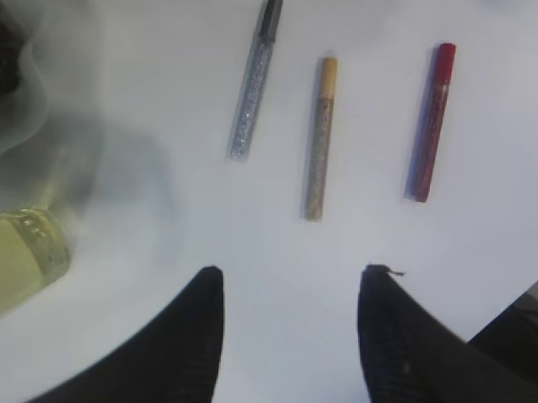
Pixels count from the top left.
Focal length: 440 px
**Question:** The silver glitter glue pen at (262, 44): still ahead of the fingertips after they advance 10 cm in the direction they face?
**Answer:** yes

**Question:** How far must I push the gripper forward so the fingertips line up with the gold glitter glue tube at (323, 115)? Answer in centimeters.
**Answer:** 23.9 cm

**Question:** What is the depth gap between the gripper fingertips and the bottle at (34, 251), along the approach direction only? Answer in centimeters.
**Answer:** 15.0 cm

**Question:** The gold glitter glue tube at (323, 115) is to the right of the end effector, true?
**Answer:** yes

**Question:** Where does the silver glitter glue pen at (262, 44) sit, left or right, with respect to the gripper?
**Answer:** left

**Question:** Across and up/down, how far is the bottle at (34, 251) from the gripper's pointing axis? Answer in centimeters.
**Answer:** left by 16.6 cm, then down by 7.3 cm

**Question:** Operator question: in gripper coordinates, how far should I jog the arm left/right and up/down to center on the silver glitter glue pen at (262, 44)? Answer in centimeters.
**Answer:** left by 2.0 cm, then up by 5.0 cm

